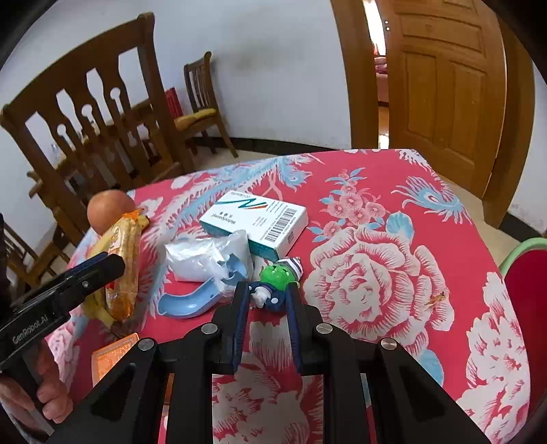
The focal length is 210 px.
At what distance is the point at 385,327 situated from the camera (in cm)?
11.0

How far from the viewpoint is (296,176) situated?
9.71 inches

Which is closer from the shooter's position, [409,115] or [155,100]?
[155,100]

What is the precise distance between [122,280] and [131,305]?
0.024 meters

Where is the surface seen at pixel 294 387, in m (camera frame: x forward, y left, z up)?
(0.098, -0.015, -0.090)

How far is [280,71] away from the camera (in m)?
0.985

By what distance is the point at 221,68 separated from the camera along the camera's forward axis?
1.185 meters

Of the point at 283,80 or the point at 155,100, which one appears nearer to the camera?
the point at 155,100

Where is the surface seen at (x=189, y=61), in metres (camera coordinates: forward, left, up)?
(1.228, 0.656, 1.438)

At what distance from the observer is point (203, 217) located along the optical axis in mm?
196

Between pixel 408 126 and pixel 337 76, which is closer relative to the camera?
pixel 337 76

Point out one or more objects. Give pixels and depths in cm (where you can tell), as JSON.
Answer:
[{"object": "orange card", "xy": [113, 358], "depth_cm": 8.2}, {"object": "white-and-teal carton", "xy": [259, 218], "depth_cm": 17.6}, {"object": "crumpled clear plastic bag", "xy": [204, 256]}, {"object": "packet", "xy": [123, 252], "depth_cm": 14.4}, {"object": "red floral tablecloth", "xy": [376, 273], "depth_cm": 13.8}]

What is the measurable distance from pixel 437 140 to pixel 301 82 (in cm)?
90.8

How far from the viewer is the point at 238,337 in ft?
0.256

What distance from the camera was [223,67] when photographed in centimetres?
116.9

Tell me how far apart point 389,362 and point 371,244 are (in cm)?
11.5

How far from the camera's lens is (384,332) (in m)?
0.108

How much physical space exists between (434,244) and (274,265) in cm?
13.8
